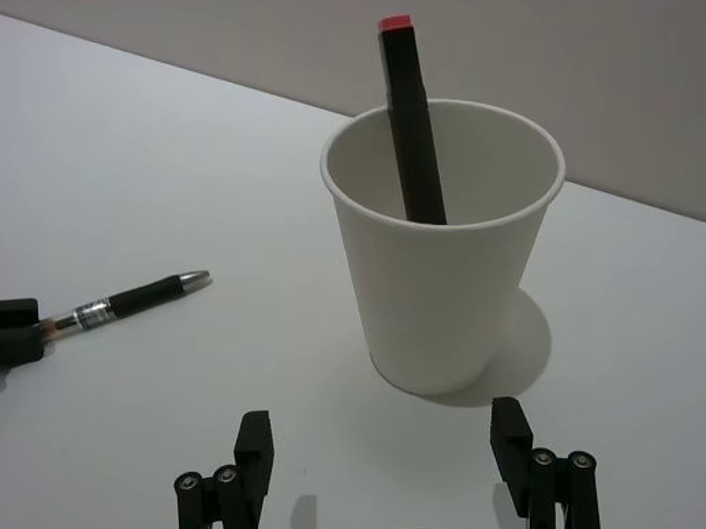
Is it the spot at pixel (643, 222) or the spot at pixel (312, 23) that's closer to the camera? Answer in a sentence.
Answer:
The spot at pixel (643, 222) is the nearer one.
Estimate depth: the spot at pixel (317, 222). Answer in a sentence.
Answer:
Its depth is about 0.370 meters.
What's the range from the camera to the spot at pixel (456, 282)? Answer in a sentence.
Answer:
The spot at pixel (456, 282) sits about 0.187 meters away.
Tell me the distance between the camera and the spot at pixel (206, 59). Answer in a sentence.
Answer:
Its depth is about 0.527 meters.
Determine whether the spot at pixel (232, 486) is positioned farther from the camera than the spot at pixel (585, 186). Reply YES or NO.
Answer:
NO.
